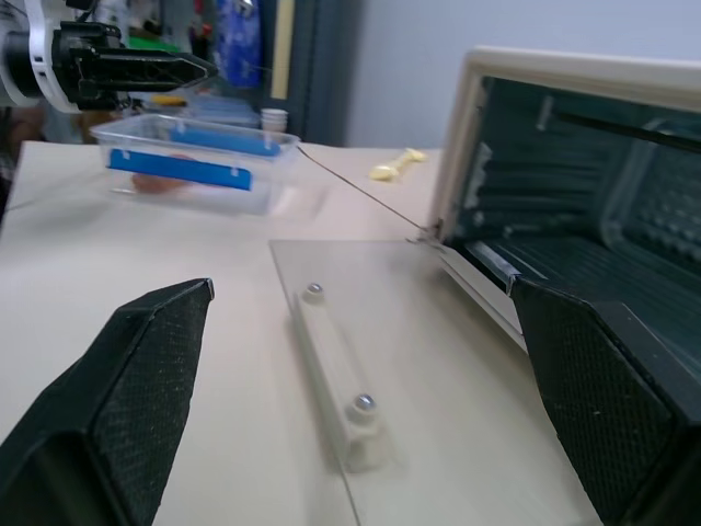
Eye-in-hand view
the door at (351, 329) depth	303mm
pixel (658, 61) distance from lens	200mm
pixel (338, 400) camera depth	223mm
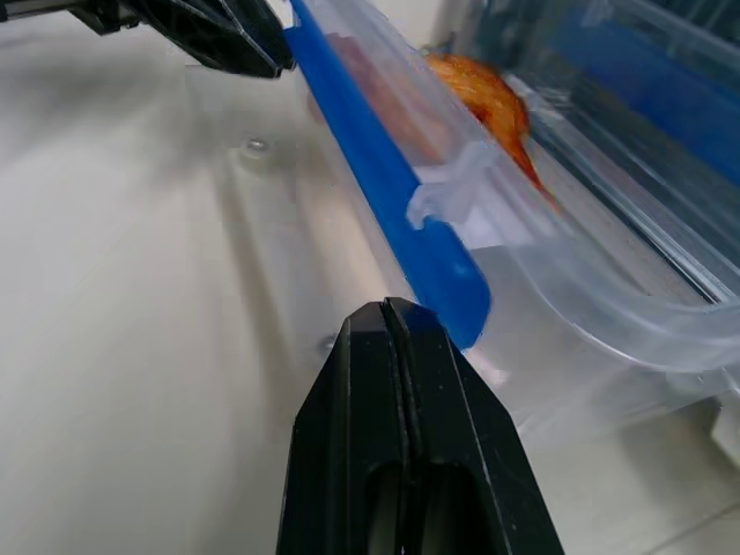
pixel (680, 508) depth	145mm
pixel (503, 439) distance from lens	60mm
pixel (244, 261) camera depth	190mm
